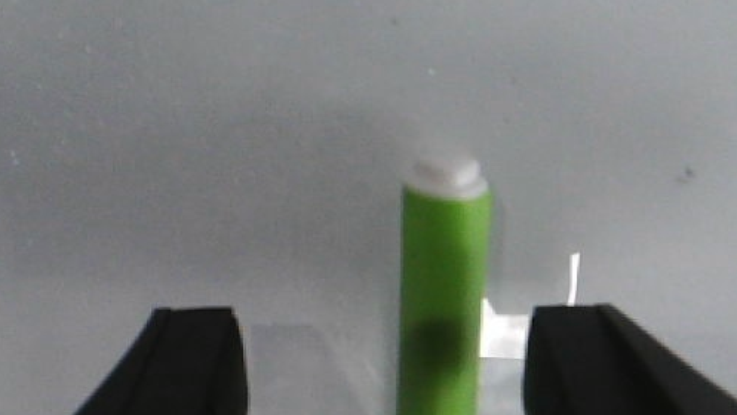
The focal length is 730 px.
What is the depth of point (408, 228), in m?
0.137
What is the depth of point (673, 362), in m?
0.092
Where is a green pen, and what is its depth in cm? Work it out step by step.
Position in the image: (447, 197)
Edge pixels: (400, 347), (478, 349)
Span in the image = √((478 - 400)² + (349 - 347)²) = 78 px
True span ≈ 1.5 cm
Distance = focal length × true span / span in the image = 730 × 1.5 / 78 = 14.0 cm
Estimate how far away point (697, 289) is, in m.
0.145
